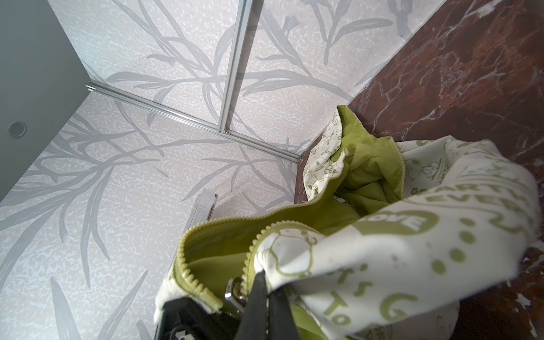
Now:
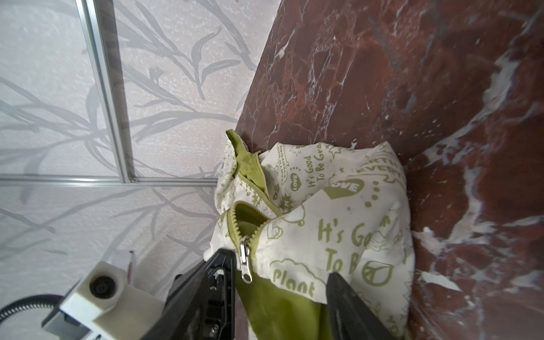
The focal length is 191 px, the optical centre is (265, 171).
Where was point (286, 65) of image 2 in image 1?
[492, 27]
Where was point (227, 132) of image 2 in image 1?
[338, 107]
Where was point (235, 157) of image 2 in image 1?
[341, 138]
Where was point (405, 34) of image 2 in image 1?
out of view
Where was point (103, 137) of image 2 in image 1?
[218, 84]
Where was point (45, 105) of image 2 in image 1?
[186, 41]
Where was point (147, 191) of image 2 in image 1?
[235, 146]
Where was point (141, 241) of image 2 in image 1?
[221, 189]
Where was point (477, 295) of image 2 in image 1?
out of view
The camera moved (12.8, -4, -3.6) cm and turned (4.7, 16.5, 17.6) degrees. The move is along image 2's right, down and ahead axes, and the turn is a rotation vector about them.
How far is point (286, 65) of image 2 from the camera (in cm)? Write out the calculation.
Same point in image 1: (492, 27)
Lens distortion: small, but non-square pixels can throw off triangulation
Estimated depth ≈ 41.9 cm
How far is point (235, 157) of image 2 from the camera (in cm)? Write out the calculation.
Same point in image 1: (341, 138)
Lens distortion: small
Without the rotation = (341, 138) rotated by (-4.7, -16.5, -17.6) degrees = (273, 144)
Parallax in x = 273 - 235 = 38 px
Pixels from centre = 273 - 265 = 8 px
Depth = (focal length · move right - pixels from centre · move ahead) / parallax = (191 · 12.8 - 8 · (-3.6)) / 38 = (2444.8 - (-28.8)) / 38 = 2473.6 / 38 = 65.1 cm
